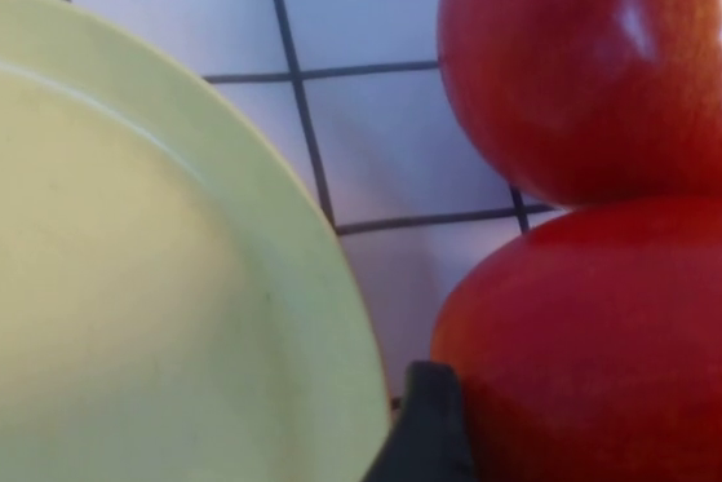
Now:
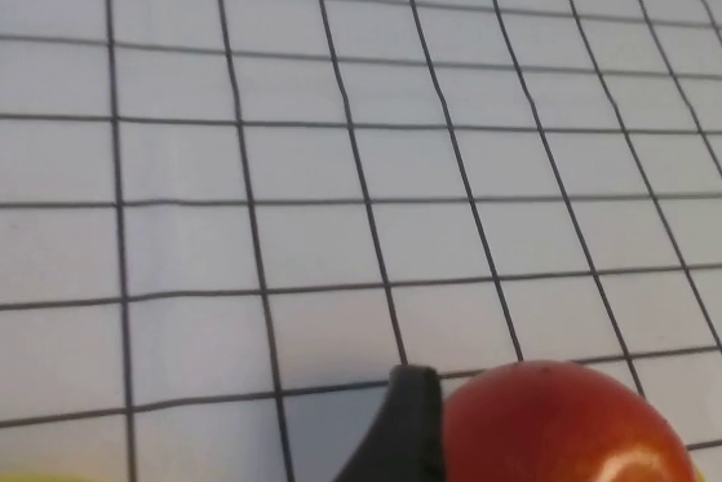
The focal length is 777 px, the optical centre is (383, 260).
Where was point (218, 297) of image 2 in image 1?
out of view
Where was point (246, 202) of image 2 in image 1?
out of view
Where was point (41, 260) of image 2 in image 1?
out of view
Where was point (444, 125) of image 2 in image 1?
out of view
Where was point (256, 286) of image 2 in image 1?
out of view
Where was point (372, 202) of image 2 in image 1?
out of view
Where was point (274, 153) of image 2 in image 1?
out of view
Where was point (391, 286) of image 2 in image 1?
out of view
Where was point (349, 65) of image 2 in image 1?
out of view
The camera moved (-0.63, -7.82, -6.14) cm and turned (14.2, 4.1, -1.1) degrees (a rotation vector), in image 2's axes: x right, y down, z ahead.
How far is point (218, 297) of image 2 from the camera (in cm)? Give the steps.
Same point in image 1: out of view, so can't triangulate
Depth by eye ≈ 28.5 cm
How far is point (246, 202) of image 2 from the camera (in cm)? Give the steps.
Same point in image 1: out of view, so can't triangulate
Depth by eye ≈ 31.0 cm
